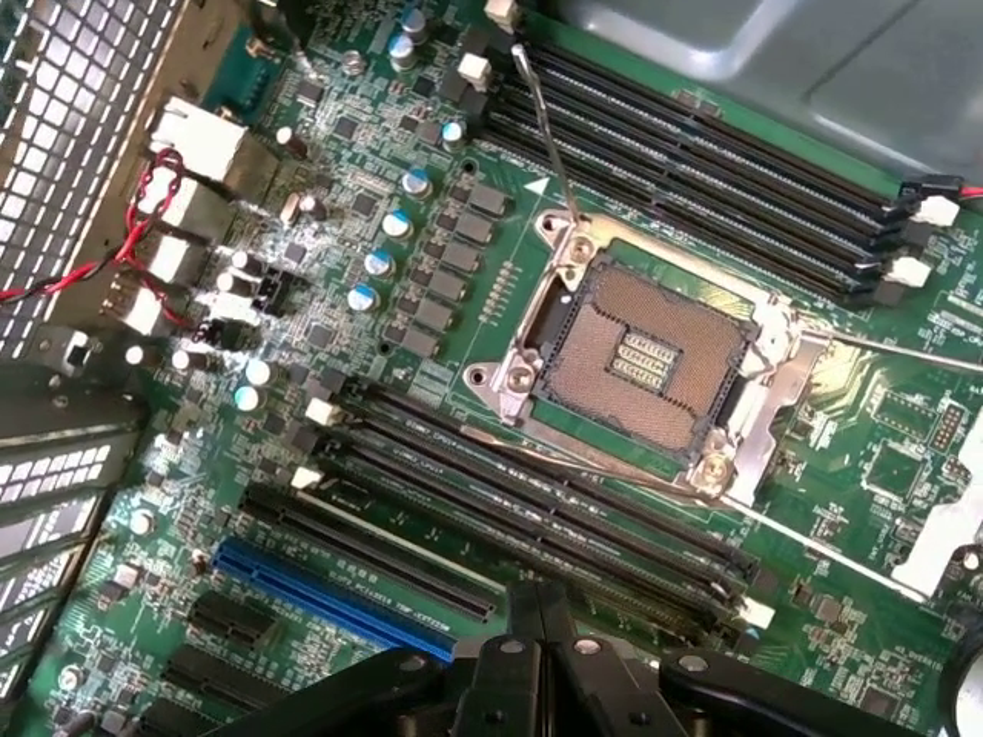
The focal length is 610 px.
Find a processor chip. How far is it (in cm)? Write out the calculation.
Position in the image: (642, 361)
Opposite edges: (566, 325), (725, 397)
Apparent span = sqrt((725 - 566)**2 + (397 - 325)**2) = 175 px
Physical span ~ 5.7 cm
Depth = focal length * physical span / apparent span = 610 * 5.7 / 175 = 19.9 cm
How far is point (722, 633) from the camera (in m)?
0.191
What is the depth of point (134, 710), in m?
0.205
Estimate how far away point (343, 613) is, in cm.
19.4
